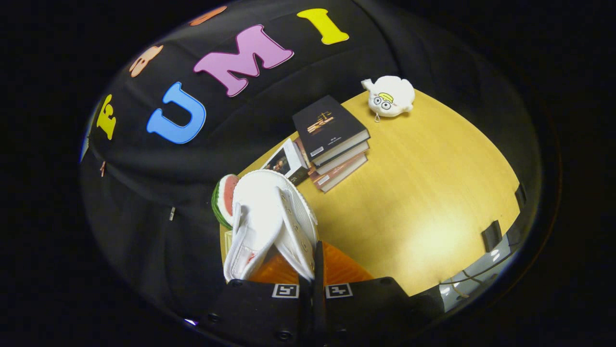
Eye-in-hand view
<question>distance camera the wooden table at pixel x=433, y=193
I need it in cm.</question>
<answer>29.5 centimetres.</answer>
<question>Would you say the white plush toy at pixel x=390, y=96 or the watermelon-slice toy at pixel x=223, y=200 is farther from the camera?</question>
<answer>The watermelon-slice toy.</answer>
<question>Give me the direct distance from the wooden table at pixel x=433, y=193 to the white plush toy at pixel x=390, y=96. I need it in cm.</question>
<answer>35.2 centimetres.</answer>
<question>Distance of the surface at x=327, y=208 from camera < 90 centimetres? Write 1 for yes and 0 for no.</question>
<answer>1</answer>
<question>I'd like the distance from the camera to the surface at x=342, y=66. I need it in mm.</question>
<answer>550 millimetres.</answer>
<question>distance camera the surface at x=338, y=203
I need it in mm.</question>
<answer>429 millimetres.</answer>
